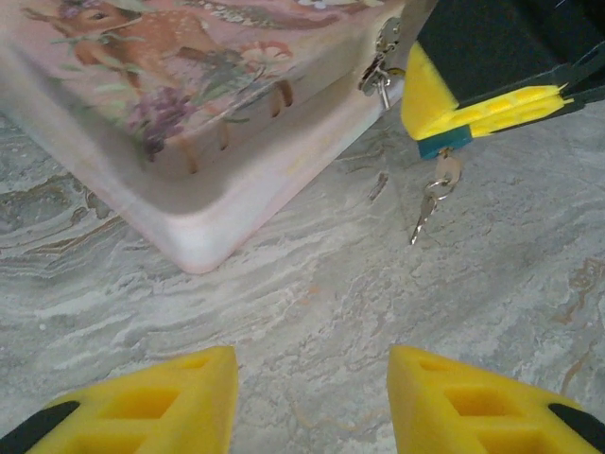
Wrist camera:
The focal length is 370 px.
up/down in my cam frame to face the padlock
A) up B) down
A
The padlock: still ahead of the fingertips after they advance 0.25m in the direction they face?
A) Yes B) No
B
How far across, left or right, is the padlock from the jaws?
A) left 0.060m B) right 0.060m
B
